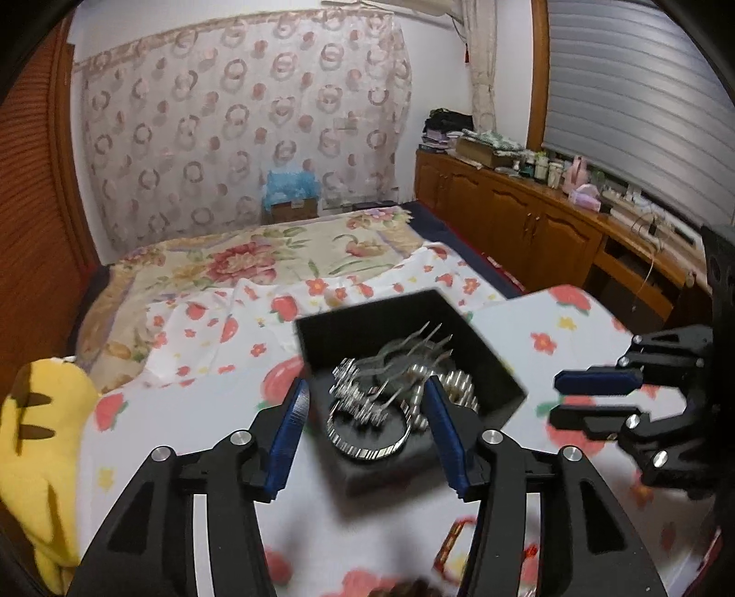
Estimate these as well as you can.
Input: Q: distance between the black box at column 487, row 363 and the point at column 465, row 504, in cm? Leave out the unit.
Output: 10.6
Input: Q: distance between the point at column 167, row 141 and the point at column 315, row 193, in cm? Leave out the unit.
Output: 109.9
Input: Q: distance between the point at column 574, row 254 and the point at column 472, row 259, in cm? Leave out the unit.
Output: 58.3
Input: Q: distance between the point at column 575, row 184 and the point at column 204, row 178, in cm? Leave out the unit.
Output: 220.3
